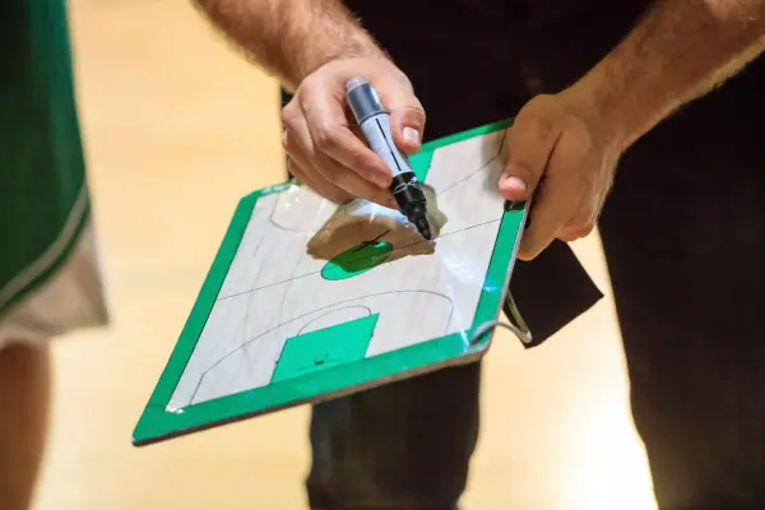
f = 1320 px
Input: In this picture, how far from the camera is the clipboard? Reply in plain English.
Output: Close to 0.998m.
